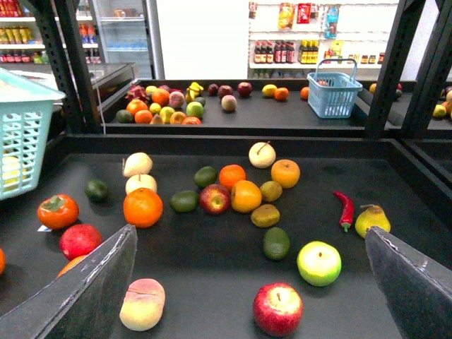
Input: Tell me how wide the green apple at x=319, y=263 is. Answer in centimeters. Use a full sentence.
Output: The real width of the green apple at x=319, y=263 is roughly 8.3 centimetres.
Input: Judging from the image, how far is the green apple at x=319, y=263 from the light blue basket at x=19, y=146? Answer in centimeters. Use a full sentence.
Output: The direct distance between the green apple at x=319, y=263 and the light blue basket at x=19, y=146 works out to 60.1 centimetres.
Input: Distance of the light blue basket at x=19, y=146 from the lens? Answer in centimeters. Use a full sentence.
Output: Along the camera's viewing axis, the light blue basket at x=19, y=146 is 50.2 centimetres out.
